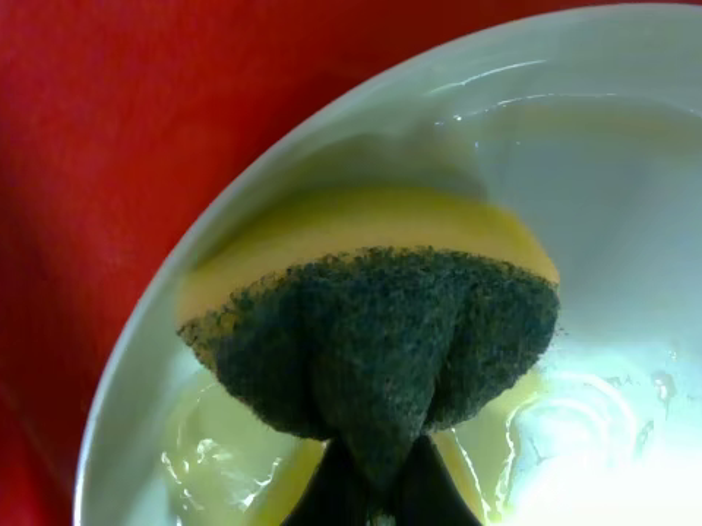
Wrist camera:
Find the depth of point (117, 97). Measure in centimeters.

8.1 cm

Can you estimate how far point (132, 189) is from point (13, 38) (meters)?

0.028 m

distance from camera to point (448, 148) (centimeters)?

8.4 cm

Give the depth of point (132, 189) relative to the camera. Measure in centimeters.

8.6 cm

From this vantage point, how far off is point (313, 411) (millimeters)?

79 mm

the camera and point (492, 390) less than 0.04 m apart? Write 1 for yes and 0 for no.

0

